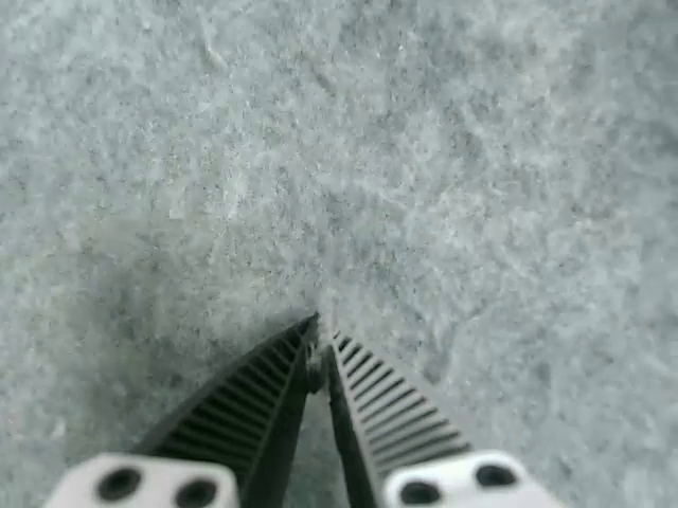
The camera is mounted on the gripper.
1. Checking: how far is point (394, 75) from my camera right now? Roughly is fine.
Depth: 13cm.
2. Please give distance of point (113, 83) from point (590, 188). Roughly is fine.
Approximately 15cm.
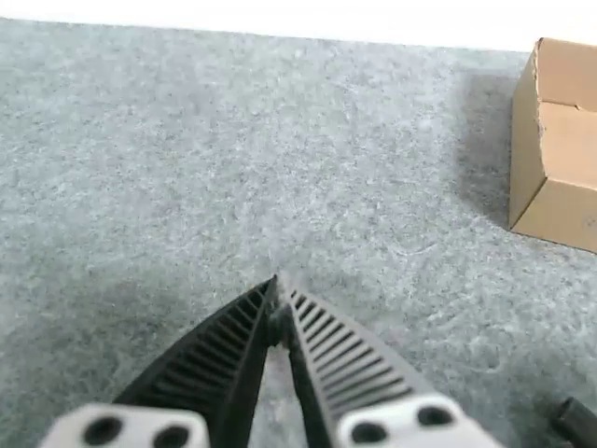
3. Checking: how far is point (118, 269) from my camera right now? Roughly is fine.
Depth: 25cm.
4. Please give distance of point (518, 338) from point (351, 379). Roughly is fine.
Approximately 17cm.
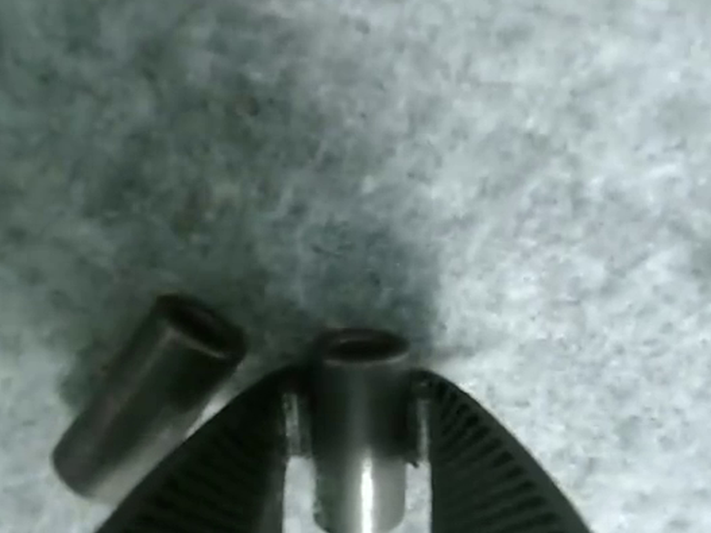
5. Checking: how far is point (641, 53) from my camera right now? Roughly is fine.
Depth: 10cm.
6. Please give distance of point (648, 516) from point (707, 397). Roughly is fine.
Approximately 3cm.
